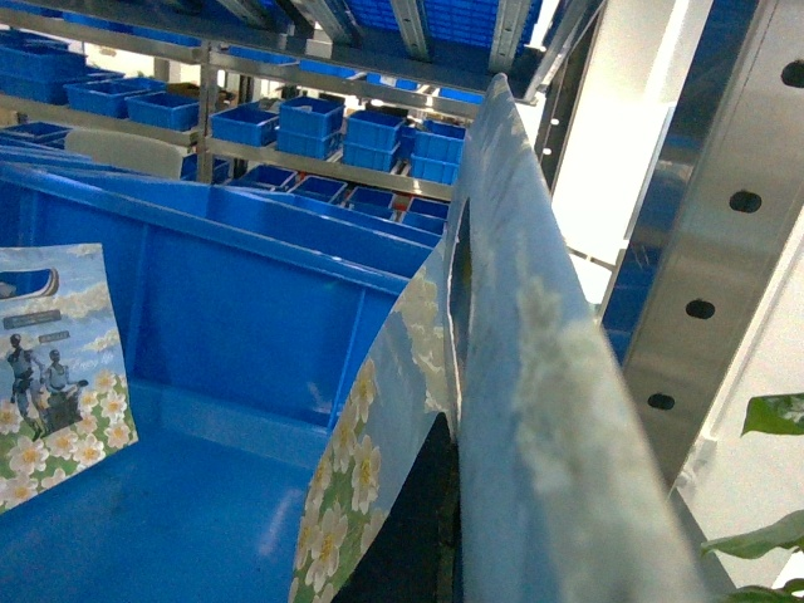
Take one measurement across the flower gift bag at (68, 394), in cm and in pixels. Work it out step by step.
Physical size ≈ 14.8 cm
Edges: (68, 246), (68, 476)
Size in pixels = 476 - 246 = 230 px
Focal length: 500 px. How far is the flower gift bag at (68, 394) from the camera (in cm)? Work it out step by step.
Depth = focal length * physical size / size in pixels = 500 * 14.8 / 230 = 32.2 cm
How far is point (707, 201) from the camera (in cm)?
20.4
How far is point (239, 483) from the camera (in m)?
0.379
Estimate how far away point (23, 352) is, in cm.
29.0
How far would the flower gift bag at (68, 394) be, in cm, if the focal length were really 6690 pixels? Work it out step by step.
Depth = focal length * physical size / size in pixels = 6690 * 14.8 / 230 = 430.5 cm
